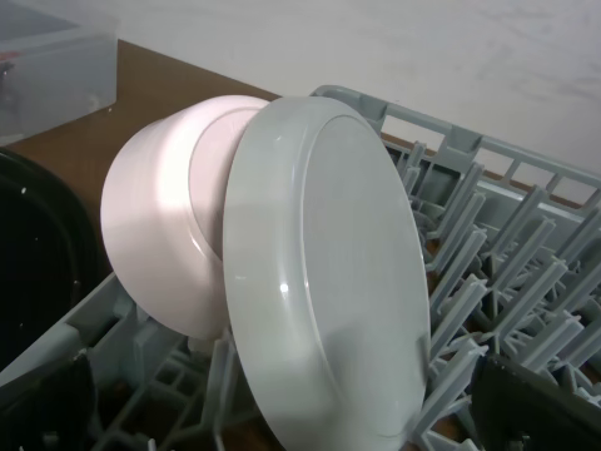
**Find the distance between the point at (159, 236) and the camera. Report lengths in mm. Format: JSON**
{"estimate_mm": 153}

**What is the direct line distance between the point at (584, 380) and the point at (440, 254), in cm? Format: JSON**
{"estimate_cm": 13.3}

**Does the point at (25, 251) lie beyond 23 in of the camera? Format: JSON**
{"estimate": false}

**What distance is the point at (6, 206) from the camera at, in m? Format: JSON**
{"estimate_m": 0.319}

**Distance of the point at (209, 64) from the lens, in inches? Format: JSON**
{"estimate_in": 25.7}

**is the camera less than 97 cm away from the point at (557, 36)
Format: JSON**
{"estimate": true}

